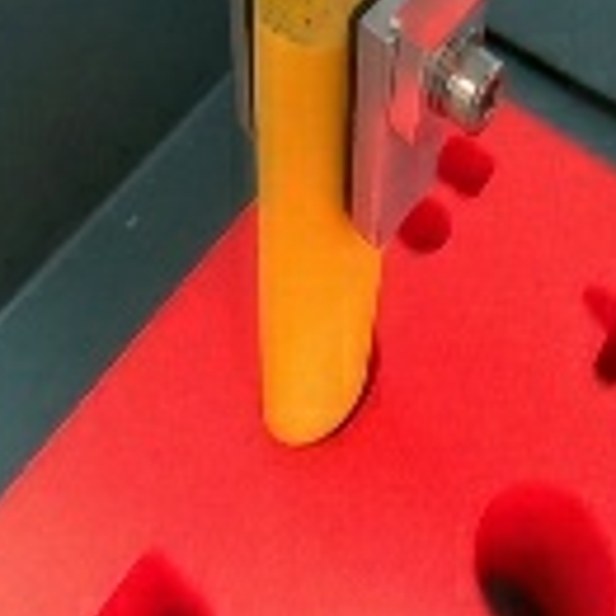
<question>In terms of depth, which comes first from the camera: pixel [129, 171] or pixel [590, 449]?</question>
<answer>pixel [590, 449]</answer>
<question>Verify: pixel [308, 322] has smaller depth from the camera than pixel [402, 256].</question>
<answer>yep</answer>
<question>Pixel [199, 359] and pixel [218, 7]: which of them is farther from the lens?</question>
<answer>pixel [218, 7]</answer>
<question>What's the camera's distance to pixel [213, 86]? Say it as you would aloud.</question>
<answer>thirty-three centimetres</answer>
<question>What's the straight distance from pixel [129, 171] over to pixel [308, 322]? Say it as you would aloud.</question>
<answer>seventeen centimetres</answer>
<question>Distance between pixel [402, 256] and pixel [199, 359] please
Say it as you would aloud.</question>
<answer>seven centimetres</answer>
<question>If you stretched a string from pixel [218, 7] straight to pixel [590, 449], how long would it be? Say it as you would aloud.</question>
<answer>twenty-one centimetres</answer>
